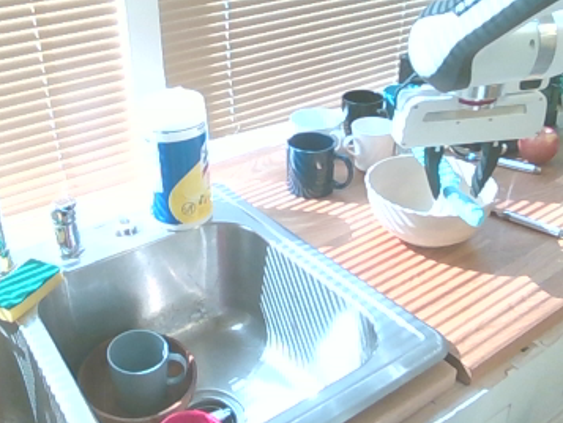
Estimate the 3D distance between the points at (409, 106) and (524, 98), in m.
0.146
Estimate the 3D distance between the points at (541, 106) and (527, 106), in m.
0.017
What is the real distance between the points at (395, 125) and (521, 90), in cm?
15.8
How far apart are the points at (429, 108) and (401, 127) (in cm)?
4.3
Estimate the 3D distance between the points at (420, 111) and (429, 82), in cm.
14.4
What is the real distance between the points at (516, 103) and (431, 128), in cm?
11.4
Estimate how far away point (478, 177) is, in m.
0.890
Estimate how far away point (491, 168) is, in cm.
86.7
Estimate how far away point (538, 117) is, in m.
0.822
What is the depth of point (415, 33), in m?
0.675
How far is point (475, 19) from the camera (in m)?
0.590
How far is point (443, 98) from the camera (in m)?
0.803
